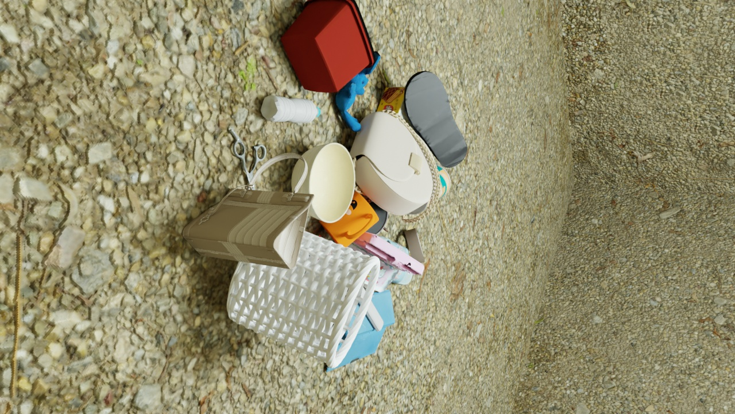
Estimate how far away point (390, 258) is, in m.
1.115
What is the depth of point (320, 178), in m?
0.965
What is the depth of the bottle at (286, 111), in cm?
94.5
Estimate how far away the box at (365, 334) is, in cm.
123.7
